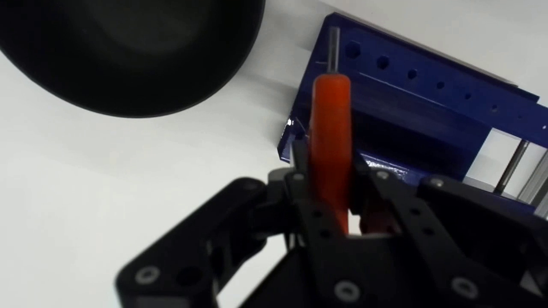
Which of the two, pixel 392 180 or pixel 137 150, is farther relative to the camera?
pixel 137 150

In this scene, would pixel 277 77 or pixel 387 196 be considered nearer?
pixel 387 196

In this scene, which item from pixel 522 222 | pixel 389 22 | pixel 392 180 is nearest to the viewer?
pixel 522 222

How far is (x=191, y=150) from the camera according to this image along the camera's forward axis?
33.6 cm

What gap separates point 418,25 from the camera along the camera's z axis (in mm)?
309

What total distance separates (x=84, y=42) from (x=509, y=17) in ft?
1.329

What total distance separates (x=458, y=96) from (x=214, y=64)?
8.00 inches

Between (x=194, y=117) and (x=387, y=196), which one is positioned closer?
(x=387, y=196)

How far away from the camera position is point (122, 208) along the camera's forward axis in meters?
0.352

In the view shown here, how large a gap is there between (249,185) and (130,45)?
24.8cm

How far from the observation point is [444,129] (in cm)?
32.9

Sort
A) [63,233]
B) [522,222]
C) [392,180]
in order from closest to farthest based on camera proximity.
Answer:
[522,222], [392,180], [63,233]

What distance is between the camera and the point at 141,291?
0.232 ft

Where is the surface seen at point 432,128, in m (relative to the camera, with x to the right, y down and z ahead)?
(0.163, -0.029, 0.328)

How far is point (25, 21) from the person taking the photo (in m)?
0.256

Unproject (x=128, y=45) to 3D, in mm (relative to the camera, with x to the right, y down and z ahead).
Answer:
(-139, -104, 297)

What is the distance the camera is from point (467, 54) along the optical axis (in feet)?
1.042

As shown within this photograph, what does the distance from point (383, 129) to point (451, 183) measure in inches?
8.23

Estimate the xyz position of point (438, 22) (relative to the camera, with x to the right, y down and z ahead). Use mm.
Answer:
(159, -130, 309)

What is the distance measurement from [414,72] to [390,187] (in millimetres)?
159

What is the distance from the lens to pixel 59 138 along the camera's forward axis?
329 mm

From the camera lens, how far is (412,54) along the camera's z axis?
24.0 centimetres

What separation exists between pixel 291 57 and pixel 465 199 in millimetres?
236
